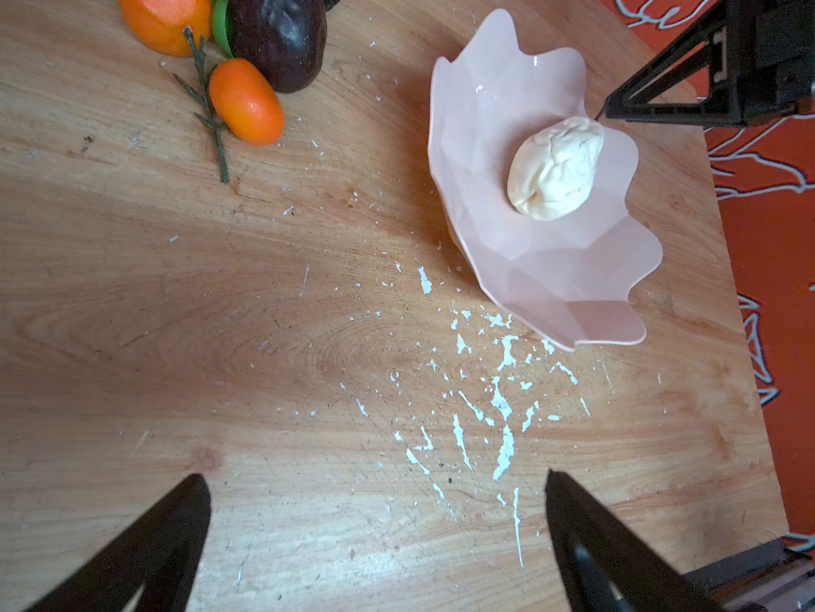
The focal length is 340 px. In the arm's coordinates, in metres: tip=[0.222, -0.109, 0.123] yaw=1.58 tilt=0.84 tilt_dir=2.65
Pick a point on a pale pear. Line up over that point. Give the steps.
Pale pear: pixel (554, 168)
Spot straight below the gripper: (276, 439)
Error right in the picture ≈ 0.189 m
Error up in the picture ≈ 0.180 m
Picture right, in the arm's axes = (cos(yaw), sin(yaw)) = (cos(1.58), sin(1.58)) = (-0.009, 1.000)
Picture up, in the arm's axes = (-sin(yaw), cos(yaw)) = (-1.000, -0.009)
Move = error right × picture right + error up × picture up = 0.189 × (-0.009, 1.000) + 0.180 × (-1.000, -0.009) = (-0.182, 0.187) m
Goal = tip + move = (0.222, -0.109) + (-0.182, 0.187) = (0.040, 0.078) m
Distance to move = √((-0.182)² + 0.187²) = 0.261 m
Lined up before moving (within 0.02 m)? 0.261 ≥ 0.02, so no
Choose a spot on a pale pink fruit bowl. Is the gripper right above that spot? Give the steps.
Pale pink fruit bowl: pixel (556, 312)
Spot straight below the gripper: (276, 439)
Error right in the picture ≈ 0.209 m
Error up in the picture ≈ 0.078 m
Picture right, in the arm's axes = (cos(yaw), sin(yaw)) = (cos(1.58), sin(1.58)) = (-0.009, 1.000)
Picture up, in the arm's axes = (-sin(yaw), cos(yaw)) = (-1.000, -0.009)
Move = error right × picture right + error up × picture up = 0.209 × (-0.009, 1.000) + 0.078 × (-1.000, -0.009) = (-0.080, 0.208) m
Goal = tip + move = (0.222, -0.109) + (-0.080, 0.208) = (0.142, 0.099) m
Distance to move = √((-0.080)² + 0.208²) = 0.223 m
Lined up (within 0.02 m)? 0.223 ≥ 0.02, so no
